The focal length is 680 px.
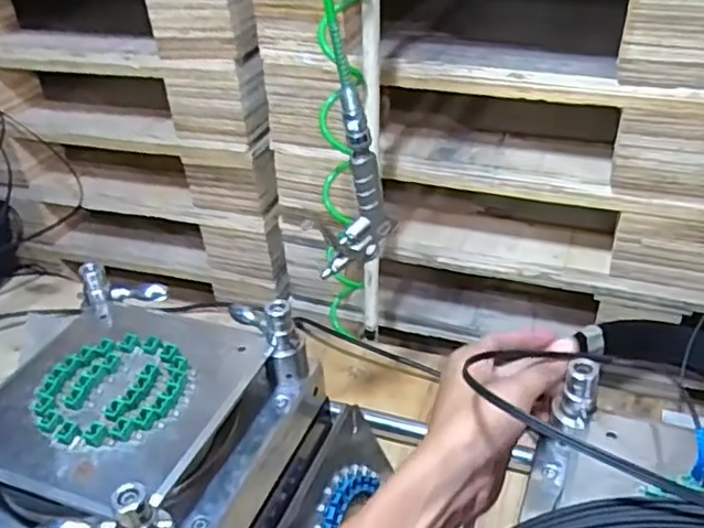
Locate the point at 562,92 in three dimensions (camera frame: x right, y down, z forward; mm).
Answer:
(234, -191, 749)

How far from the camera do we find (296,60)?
85.5 centimetres

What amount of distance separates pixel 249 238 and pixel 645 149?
0.599m

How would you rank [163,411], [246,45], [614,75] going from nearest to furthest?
[163,411] → [614,75] → [246,45]

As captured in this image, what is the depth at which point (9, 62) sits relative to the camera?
104.2cm

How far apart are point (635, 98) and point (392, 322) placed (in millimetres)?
469

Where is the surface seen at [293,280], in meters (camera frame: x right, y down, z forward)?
(-0.092, 0.026, 1.068)

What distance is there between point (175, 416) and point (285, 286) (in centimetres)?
64.7

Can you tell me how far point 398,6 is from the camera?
1012 millimetres

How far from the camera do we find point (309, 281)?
106.4cm

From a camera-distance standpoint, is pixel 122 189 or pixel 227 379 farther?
pixel 122 189

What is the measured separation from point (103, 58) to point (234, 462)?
72.7 cm

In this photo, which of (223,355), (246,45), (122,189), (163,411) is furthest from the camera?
(122,189)

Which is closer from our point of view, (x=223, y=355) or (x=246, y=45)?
(x=223, y=355)

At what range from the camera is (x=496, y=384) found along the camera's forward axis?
1.393ft

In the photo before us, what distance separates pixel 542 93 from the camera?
75.7cm

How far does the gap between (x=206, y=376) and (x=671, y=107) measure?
55.5 cm

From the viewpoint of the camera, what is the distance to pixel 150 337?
525 mm

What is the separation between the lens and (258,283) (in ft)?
3.654

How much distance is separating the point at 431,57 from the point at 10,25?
28.99 inches

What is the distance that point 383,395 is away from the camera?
2.766 ft

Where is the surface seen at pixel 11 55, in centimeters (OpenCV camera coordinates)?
(-51.3, -31.4, 103.5)

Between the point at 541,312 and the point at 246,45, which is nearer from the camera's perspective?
the point at 246,45
